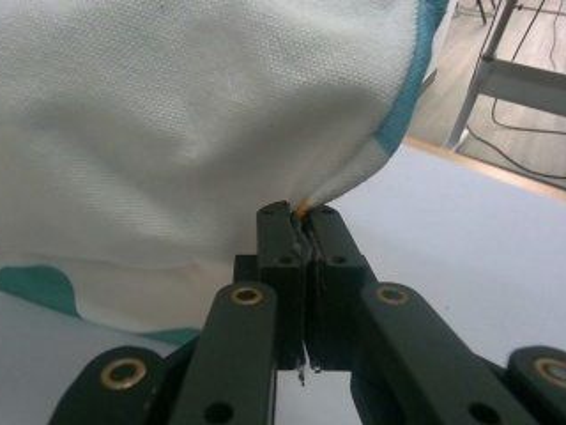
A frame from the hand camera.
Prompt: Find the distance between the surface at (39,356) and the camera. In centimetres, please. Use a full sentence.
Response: Seen from the camera, the surface at (39,356) lies at a depth of 22.5 centimetres.

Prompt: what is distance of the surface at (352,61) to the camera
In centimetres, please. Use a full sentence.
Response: Along the camera's viewing axis, the surface at (352,61) is 11.3 centimetres out.

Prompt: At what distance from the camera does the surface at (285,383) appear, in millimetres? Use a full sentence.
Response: Seen from the camera, the surface at (285,383) lies at a depth of 229 millimetres.

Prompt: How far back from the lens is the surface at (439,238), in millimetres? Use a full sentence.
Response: The camera sees the surface at (439,238) at a depth of 336 millimetres.

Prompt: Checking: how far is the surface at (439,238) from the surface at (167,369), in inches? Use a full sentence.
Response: The 3D distance between the surface at (439,238) and the surface at (167,369) comes to 12.5 inches.

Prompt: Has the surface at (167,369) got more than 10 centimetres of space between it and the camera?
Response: No

